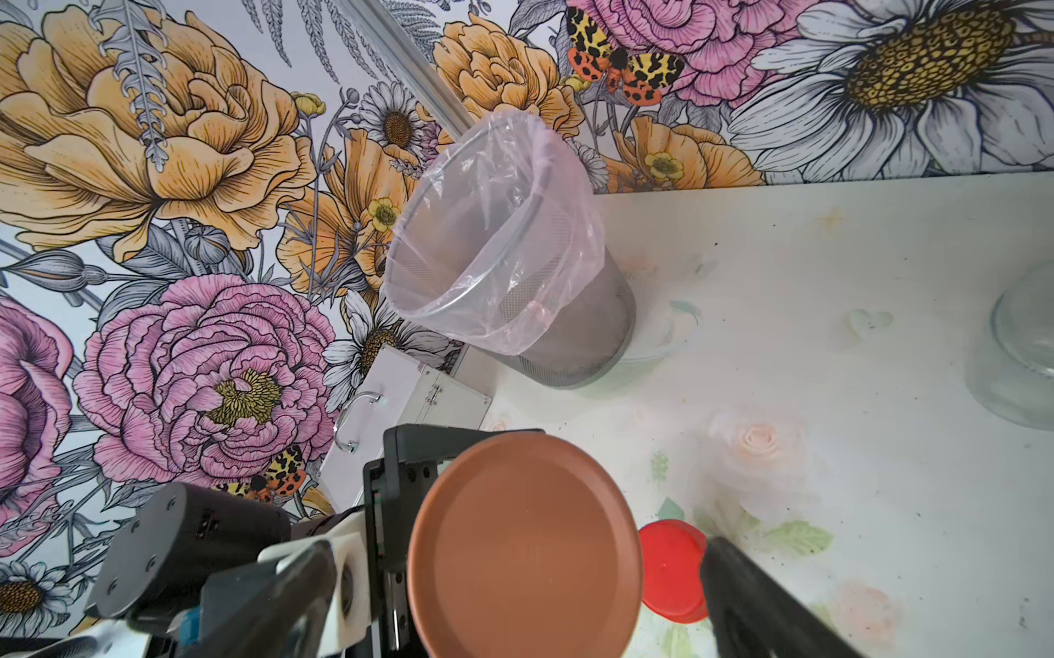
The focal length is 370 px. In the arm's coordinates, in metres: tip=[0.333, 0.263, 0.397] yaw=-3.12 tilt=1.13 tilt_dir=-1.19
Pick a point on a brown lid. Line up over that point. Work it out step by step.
Brown lid: at (525, 572)
Going straight down, the gripper lands at: (604, 562)
Offset right in the image: about -0.021 m
Offset up in the image: about -0.003 m
Image right, in the arm's axes = (cos(yaw), sin(yaw)) = (cos(-3.12), sin(-3.12)) = (-1.000, -0.022)
Image up, in the arm's axes = (-sin(yaw), cos(yaw)) = (0.022, -1.000)
Move = offset right * image right + offset up * image up = -0.021 * (-1.000, -0.022) + (-0.003) * (0.022, -1.000) = (0.021, 0.003) m
Goal = tip + move = (0.333, 0.263) + (0.021, 0.003) = (0.354, 0.266) m
Distance to move = sqrt(0.021^2 + 0.003^2) = 0.021 m
Already lined up (within 0.02 m)? 0.021 >= 0.02, so no
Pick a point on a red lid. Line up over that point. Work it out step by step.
Red lid: at (671, 540)
Going straight down, the gripper lands at: (604, 562)
Offset right in the image: about -0.039 m (measured parallel to the ground, though from here the point appears right of the landing spot)
Offset up in the image: about 0.024 m
Image right, in the arm's axes = (cos(yaw), sin(yaw)) = (cos(-3.12), sin(-3.12)) = (-1.000, -0.022)
Image up, in the arm's axes = (-sin(yaw), cos(yaw)) = (0.022, -1.000)
Move = offset right * image right + offset up * image up = -0.039 * (-1.000, -0.022) + 0.024 * (0.022, -1.000) = (0.040, -0.023) m
Goal = tip + move = (0.333, 0.263) + (0.040, -0.023) = (0.373, 0.240) m
Distance to move = sqrt(0.040^2 + (-0.023)^2) = 0.046 m
Already lined up (within 0.02 m)? 0.046 >= 0.02, so no
